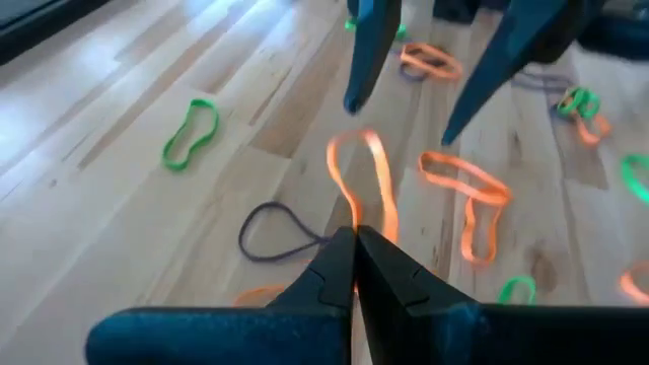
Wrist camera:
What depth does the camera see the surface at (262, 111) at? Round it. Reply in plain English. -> The distance between the lens and the surface at (262, 111) is 29 centimetres.
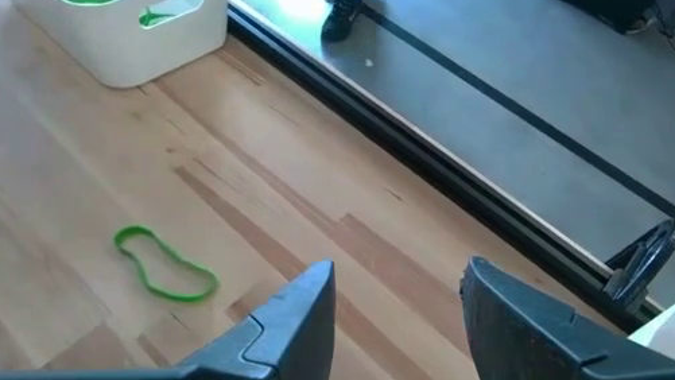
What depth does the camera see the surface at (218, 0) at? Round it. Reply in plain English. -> The distance between the lens and the surface at (218, 0) is 38 centimetres.
